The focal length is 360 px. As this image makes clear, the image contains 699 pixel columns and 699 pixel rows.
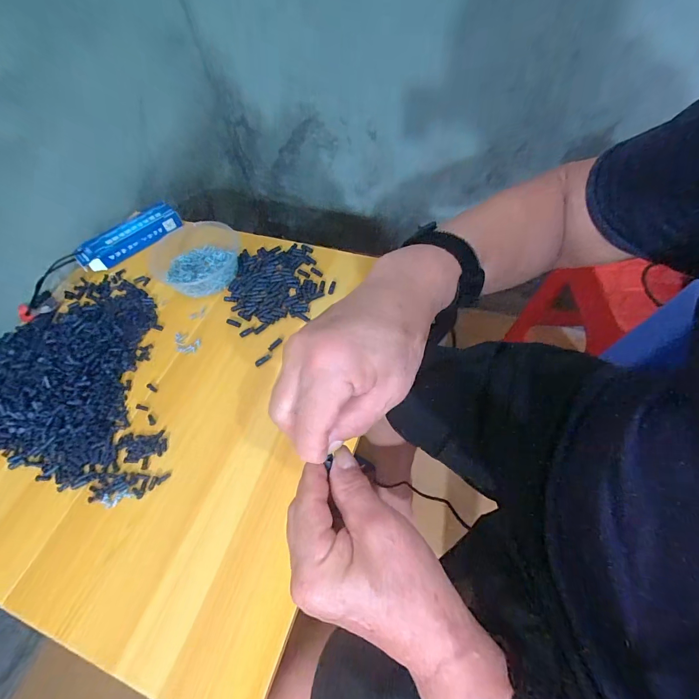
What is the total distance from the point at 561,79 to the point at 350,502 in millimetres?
789

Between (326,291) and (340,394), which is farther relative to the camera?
(326,291)

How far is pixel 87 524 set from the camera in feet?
1.38

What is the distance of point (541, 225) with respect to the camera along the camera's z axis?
0.982 ft

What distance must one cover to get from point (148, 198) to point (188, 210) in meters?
0.14

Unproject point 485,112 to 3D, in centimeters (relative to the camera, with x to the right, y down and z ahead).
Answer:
(26.7, -46.6, 71.8)

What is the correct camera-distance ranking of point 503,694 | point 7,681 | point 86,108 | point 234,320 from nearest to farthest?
point 503,694, point 234,320, point 86,108, point 7,681

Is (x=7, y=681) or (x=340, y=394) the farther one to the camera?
(x=7, y=681)

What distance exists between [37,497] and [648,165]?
2.225 feet

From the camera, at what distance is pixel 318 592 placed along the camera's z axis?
188mm

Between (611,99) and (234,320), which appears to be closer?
(234,320)

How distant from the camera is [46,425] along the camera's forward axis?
476 mm

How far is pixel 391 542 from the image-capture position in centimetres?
19.9

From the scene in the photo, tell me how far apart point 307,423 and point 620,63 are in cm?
81.8

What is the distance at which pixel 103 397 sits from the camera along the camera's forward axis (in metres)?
0.50

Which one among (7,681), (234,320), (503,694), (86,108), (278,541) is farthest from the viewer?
(7,681)

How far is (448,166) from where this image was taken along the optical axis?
0.84 m

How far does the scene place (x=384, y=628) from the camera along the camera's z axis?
0.19 meters

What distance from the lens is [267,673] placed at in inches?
13.65

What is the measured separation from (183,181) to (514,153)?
2.556ft

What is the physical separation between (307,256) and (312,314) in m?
0.12

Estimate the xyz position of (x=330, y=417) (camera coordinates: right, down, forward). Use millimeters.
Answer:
(-11, 37, 200)

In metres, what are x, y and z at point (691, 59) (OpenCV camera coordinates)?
(0.575, -0.487, 0.614)
